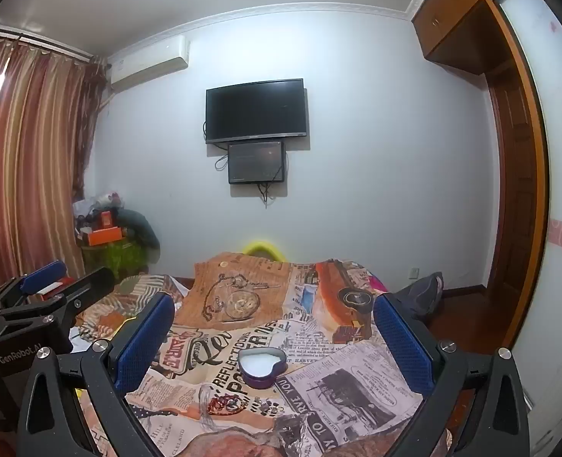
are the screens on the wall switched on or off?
they look switched off, since both are dark.
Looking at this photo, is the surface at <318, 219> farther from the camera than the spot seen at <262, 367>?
Yes.
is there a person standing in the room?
no, nobody's in view.
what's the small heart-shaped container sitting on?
it's on a surface covered with a brownish newspaper-style print.
